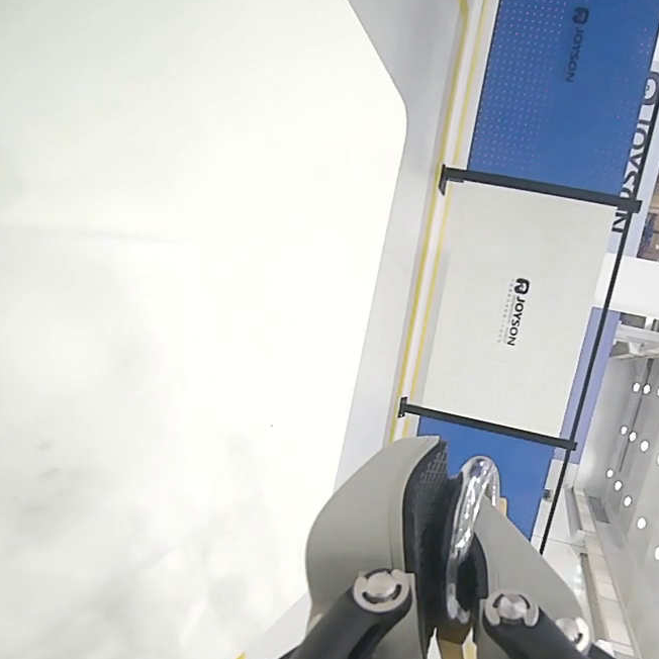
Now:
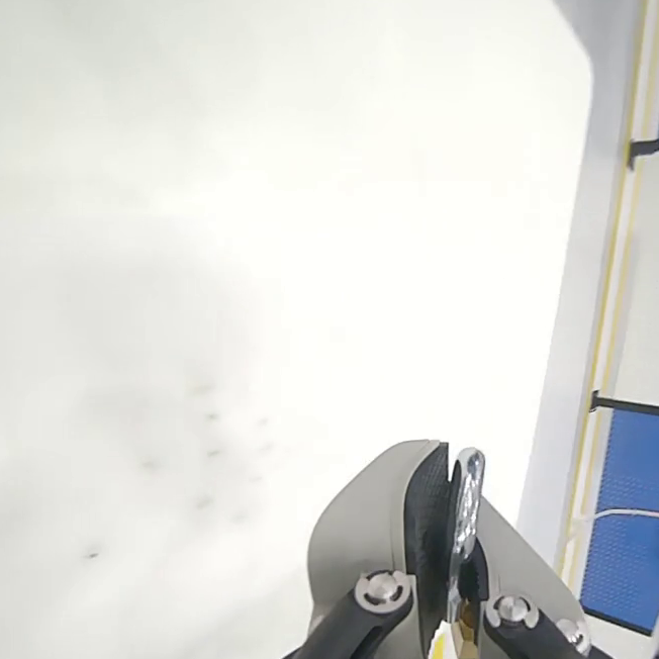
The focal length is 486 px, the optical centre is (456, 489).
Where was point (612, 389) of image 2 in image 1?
[419, 397]
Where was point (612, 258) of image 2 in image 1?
[422, 272]
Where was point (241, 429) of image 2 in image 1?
[19, 450]
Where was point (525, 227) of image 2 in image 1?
[337, 254]
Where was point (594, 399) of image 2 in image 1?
[403, 405]
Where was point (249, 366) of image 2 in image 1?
[32, 383]
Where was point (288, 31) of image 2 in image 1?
[101, 47]
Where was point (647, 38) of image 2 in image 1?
[462, 72]
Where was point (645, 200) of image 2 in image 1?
[453, 224]
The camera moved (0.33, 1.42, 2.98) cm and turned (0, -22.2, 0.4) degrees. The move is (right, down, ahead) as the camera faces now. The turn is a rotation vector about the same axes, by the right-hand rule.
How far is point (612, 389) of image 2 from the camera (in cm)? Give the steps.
Match in image 1: (419, 397)
Lens distortion: small
Without the rotation = (419, 397) rotated by (0, 22.2, -0.4) degrees = (612, 392)
Parallax in y = 392 − 389 = 3 px, too small to triangulate
Depth ≈ 308.5 cm
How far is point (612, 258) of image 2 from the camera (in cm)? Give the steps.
Match in image 1: (422, 272)
Lens distortion: small
Without the rotation = (422, 272) rotated by (0, 22.2, -0.4) degrees = (614, 261)
Parallax in y = 261 − 258 = 3 px, too small to triangulate
Depth ≈ 283.2 cm
